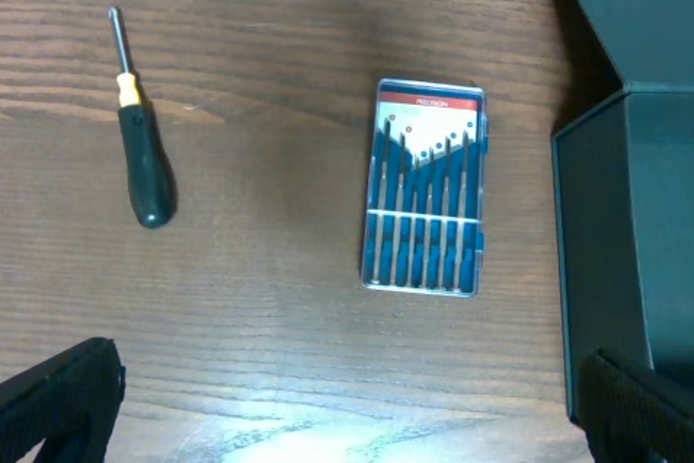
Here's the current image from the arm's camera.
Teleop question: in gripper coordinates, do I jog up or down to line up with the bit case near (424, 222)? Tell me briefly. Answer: Move down.
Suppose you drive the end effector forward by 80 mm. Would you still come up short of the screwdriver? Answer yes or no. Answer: yes
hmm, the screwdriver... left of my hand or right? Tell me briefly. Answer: Looks like left.
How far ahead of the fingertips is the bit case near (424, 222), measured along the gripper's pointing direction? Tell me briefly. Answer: 185 mm from the fingertips.
